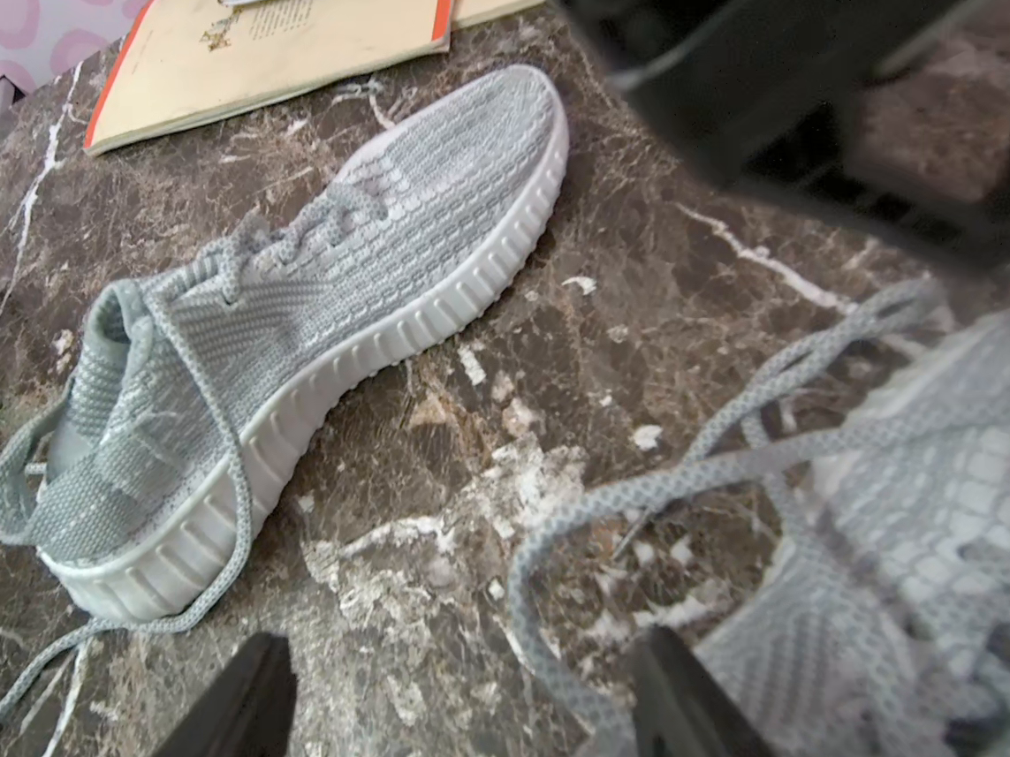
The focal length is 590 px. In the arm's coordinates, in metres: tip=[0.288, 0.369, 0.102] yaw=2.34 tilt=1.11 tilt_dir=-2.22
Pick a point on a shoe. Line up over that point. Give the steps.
Shoe: pixel (224, 350)
Where the gripper would land: (547, 716)
Error right in the image ≈ -0.084 m
Error up in the image ≈ 0.090 m
Image right, in the arm's axes = (cos(yaw), sin(yaw)) = (cos(2.34), sin(2.34)) = (-0.696, 0.718)
Image up, in the arm's axes = (-sin(yaw), cos(yaw)) = (-0.718, -0.696)
Move = error right × image right + error up × image up = -0.084 × (-0.696, 0.718) + 0.090 × (-0.718, -0.696) = (-0.006, -0.123) m
Goal = tip + move = (0.288, 0.369) + (-0.006, -0.123) = (0.282, 0.246) m
Length of the move = √((-0.006)² + (-0.123)²) = 0.123 m
Lined up before moving (within 0.02 m)? 0.123 ≥ 0.02, so no
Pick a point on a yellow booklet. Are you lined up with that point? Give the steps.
Yellow booklet: pixel (213, 58)
Where the gripper would land: (547, 716)
Error right in the image ≈ -0.185 m
Error up in the image ≈ 0.345 m
Image right, in the arm's axes = (cos(yaw), sin(yaw)) = (cos(2.34), sin(2.34)) = (-0.696, 0.718)
Image up, in the arm's axes = (-sin(yaw), cos(yaw)) = (-0.718, -0.696)
Move = error right × image right + error up × image up = -0.185 × (-0.696, 0.718) + 0.345 × (-0.718, -0.696) = (-0.119, -0.373) m
Goal = tip + move = (0.288, 0.369) + (-0.119, -0.373) = (0.169, -0.004) m
Length of the move = √((-0.119)² + (-0.373)²) = 0.392 m
Lined up (within 0.02 m)? 0.392 ≥ 0.02, so no
